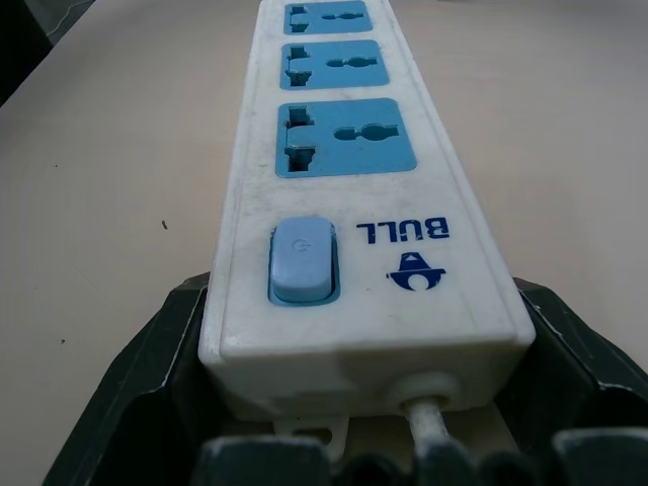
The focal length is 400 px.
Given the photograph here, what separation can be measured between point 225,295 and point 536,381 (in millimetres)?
53

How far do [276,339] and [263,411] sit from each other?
0.02 m

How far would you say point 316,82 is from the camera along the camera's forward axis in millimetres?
108

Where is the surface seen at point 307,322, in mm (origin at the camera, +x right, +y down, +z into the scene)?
(-2, 12, 62)

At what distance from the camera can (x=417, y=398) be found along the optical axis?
0.221ft

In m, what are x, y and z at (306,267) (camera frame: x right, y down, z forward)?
(-0.002, 0.004, 0.066)

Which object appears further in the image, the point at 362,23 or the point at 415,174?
the point at 362,23

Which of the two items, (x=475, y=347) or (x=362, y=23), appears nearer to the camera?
(x=475, y=347)

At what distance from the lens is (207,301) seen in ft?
0.22

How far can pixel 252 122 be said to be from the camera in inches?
3.82

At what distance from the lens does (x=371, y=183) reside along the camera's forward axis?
0.08 metres

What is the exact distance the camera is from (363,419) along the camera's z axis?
0.273ft

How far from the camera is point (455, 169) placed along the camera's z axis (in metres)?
0.08

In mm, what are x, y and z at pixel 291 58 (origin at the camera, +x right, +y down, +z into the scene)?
(-8, -55, 119)

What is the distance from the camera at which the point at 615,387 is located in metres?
0.06

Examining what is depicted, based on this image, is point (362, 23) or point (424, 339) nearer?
point (424, 339)

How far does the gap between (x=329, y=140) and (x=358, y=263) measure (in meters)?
0.04

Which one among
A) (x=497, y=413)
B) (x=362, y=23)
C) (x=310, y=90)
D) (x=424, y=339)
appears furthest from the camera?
(x=362, y=23)

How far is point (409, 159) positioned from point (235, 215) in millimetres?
39

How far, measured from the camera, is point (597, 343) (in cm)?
6.2

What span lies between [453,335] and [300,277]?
2.5cm

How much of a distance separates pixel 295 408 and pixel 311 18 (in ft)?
0.41

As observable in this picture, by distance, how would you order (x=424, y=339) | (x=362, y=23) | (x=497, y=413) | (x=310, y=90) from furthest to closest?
(x=362, y=23), (x=310, y=90), (x=497, y=413), (x=424, y=339)
